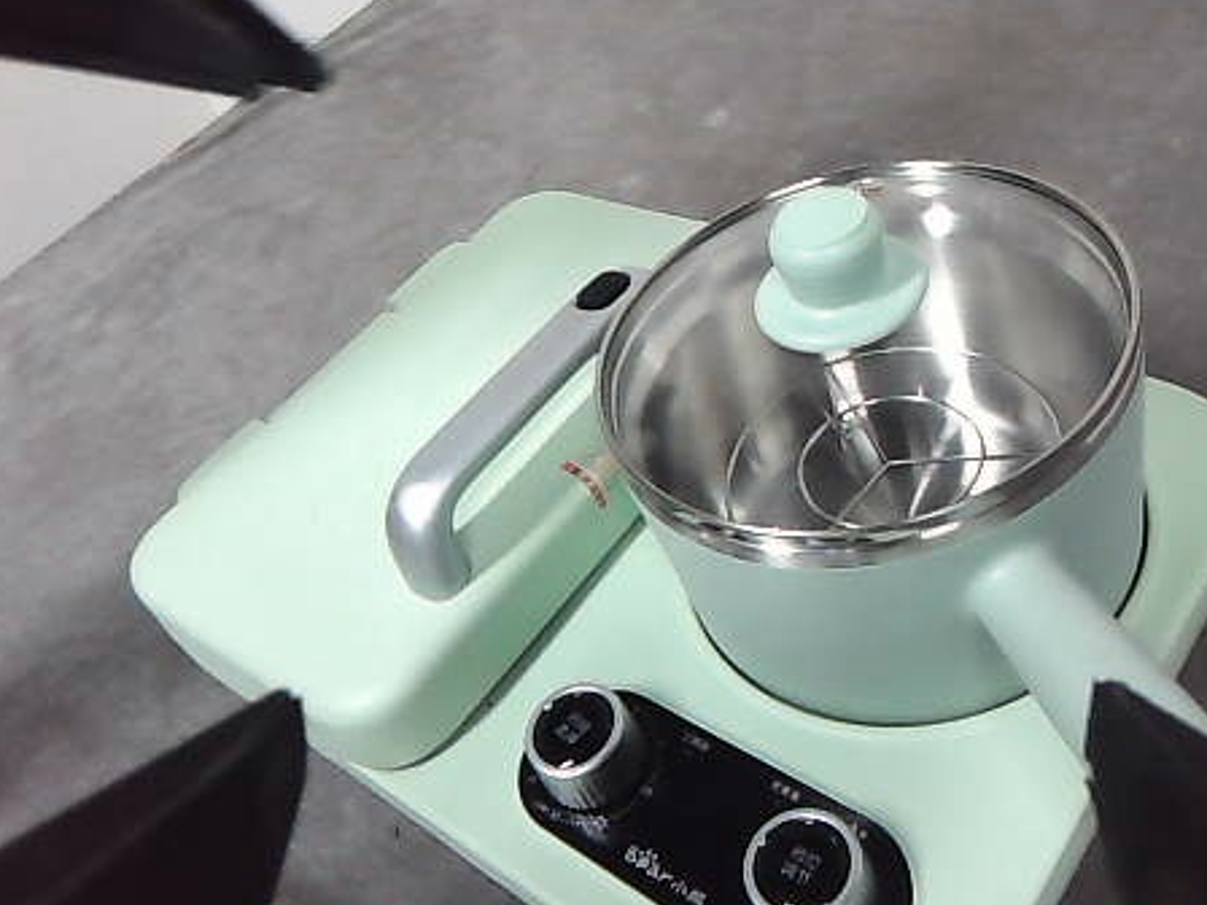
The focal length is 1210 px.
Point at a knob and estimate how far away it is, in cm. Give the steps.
Pixel: (585, 747)
Opposite edges: (555, 696), (618, 800)
Size in pixels = sqrt((618 - 555)^2 + (800 - 696)^2) = 122 px
Real size: about 3.7 cm
Depth = focal length * real size / size in pixels = 1210 * 3.7 / 122 = 36.7 cm
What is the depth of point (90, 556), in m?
0.61
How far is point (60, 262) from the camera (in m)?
0.85
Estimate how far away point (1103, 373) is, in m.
0.33
